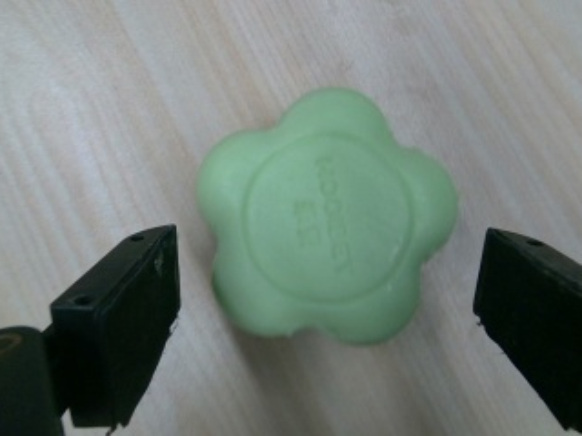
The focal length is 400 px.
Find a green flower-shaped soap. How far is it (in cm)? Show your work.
Location: (328, 204)
Edge pixels: (198, 203), (453, 224)
Span in the image = sqrt((453 - 198)**2 + (224 - 203)**2) = 256 px
Real span ~ 6.0 cm
Depth = focal length * real span / span in the image = 400 * 6.0 / 256 = 9.4 cm
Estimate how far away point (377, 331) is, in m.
0.091
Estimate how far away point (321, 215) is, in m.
0.088
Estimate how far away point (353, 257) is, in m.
0.088
